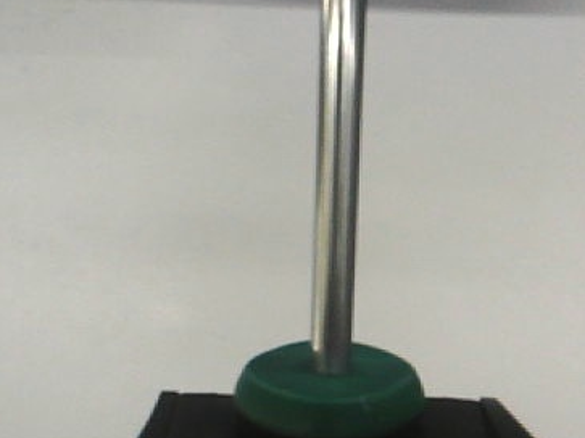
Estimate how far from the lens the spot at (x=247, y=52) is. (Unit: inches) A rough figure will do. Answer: 31 in
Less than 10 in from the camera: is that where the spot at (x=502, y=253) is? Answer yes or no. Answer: No
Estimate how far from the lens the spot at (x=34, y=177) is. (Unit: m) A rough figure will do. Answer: 0.70 m
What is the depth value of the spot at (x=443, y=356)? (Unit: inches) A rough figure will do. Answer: 21 in
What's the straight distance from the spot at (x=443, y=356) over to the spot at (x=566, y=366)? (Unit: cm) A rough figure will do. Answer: 8 cm
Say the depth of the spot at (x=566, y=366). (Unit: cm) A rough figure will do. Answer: 53 cm
